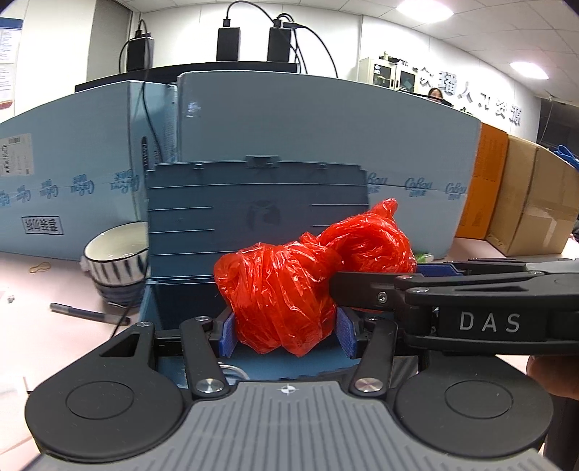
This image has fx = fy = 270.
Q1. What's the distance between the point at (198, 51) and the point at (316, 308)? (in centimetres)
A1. 415.1 cm.

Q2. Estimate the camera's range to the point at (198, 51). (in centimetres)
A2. 296.8 cm.

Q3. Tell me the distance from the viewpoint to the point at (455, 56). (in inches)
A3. 123.2 in.

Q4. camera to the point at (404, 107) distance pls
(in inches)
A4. 12.6 in.

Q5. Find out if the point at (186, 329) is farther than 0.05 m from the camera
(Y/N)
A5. Y.

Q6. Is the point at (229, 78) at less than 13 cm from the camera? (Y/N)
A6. N.

